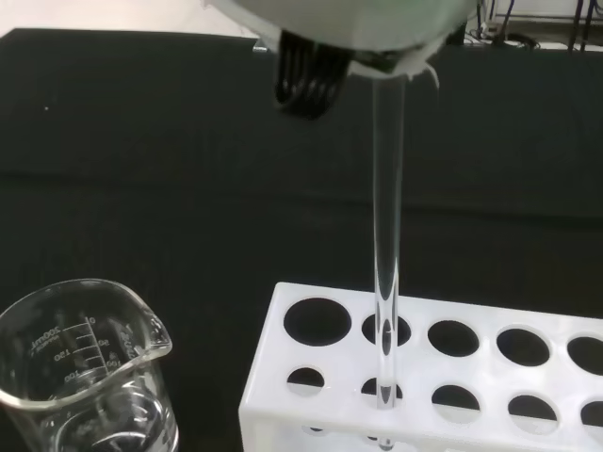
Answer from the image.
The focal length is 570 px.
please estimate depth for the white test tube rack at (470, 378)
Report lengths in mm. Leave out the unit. 231
